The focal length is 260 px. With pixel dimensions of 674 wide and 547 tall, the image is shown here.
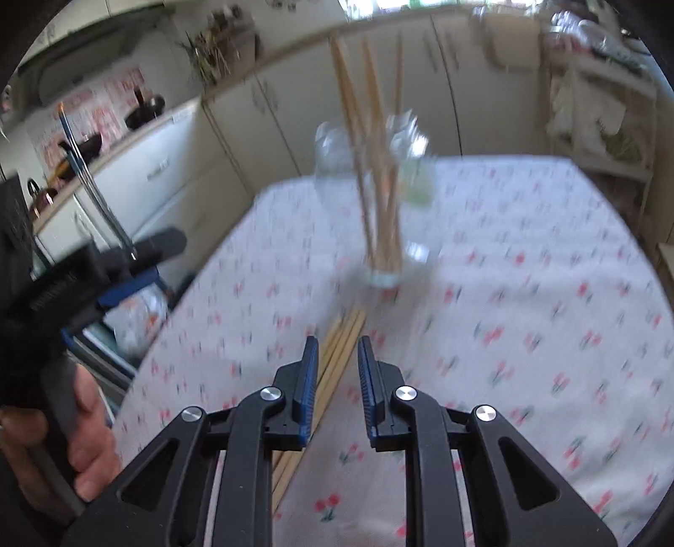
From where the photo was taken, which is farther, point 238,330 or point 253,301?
point 253,301

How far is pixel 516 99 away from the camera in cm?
52.1

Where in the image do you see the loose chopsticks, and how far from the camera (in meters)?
(337,349), 0.176 meters

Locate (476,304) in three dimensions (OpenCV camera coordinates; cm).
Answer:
(9.8, 1.6, 16.5)

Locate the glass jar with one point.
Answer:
[379,202]

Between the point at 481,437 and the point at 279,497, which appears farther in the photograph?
the point at 279,497

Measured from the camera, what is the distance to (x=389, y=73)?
656 millimetres

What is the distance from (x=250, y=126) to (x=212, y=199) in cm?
41.1

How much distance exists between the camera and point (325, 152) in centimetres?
14.4

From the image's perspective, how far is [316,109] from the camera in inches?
33.97

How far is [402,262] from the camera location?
0.630ft

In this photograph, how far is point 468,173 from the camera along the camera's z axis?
0.928ft

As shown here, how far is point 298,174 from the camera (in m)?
1.167

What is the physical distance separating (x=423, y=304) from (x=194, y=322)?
22.9cm

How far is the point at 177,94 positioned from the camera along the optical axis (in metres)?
1.186

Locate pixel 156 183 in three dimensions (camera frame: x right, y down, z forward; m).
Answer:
(-0.796, -0.430, 0.866)

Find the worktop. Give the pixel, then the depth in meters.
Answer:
[527, 295], 0.153 meters

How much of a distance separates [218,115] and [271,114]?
33.3 cm

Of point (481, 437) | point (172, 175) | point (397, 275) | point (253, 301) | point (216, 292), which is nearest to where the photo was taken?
point (481, 437)

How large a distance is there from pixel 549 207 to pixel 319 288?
0.255 meters
